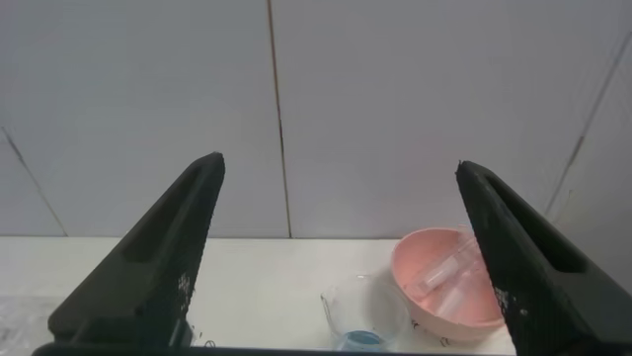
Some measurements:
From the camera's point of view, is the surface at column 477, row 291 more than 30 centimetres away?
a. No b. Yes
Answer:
b
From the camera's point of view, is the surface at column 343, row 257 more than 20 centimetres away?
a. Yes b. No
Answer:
a
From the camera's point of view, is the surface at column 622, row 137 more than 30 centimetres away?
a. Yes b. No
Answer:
a
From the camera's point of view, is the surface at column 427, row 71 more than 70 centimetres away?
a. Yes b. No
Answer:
b
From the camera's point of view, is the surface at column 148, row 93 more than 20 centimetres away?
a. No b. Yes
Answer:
b
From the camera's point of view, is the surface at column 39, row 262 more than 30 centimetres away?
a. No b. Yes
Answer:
b
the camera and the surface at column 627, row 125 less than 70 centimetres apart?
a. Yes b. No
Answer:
a
